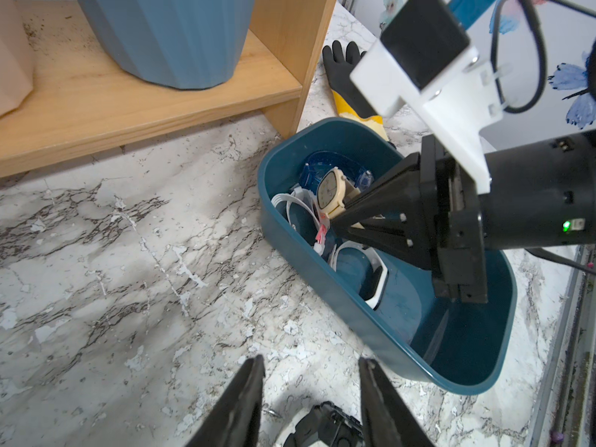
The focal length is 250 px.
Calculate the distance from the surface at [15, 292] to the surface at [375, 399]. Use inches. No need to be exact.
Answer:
10 inches.
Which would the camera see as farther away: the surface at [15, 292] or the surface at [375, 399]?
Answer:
The surface at [15, 292].
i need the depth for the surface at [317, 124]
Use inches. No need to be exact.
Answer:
10 inches.
